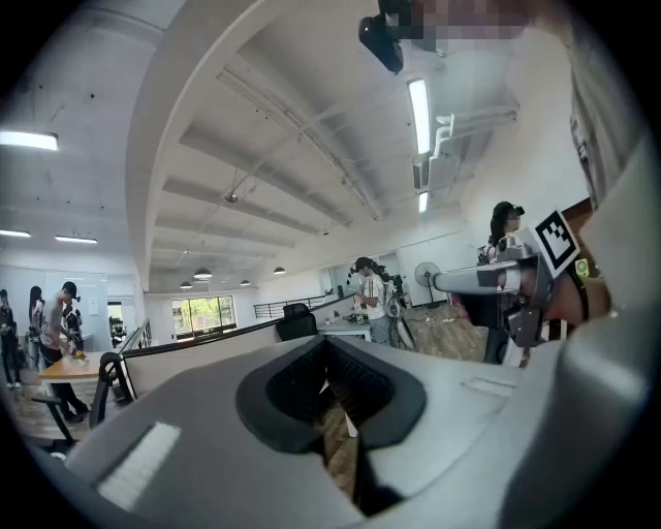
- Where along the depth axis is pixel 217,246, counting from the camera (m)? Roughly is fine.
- 5.28 m
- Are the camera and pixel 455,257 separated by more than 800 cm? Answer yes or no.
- No
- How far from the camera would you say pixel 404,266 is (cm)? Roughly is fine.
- 527 cm
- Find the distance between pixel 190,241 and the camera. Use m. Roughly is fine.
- 4.23 m
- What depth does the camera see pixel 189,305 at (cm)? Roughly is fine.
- 501 cm
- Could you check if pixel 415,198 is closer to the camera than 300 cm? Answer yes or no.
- No
